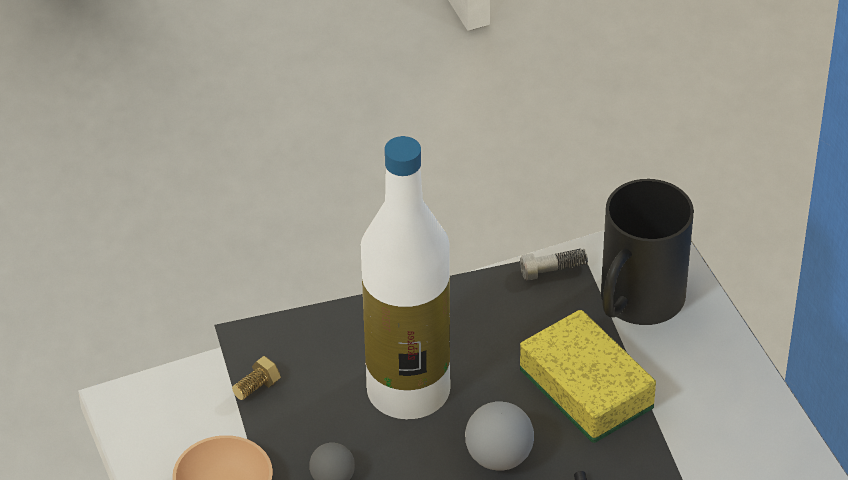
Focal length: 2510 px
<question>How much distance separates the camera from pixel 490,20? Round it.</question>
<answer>Estimated at 385 cm.</answer>
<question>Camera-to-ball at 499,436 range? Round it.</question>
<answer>The camera is 216 cm from the ball at 499,436.</answer>
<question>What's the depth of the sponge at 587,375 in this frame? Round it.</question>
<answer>Maybe 223 cm.</answer>
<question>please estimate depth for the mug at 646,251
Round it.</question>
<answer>225 cm or so.</answer>
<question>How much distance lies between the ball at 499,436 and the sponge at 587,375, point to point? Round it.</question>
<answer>My estimate is 12 cm.</answer>
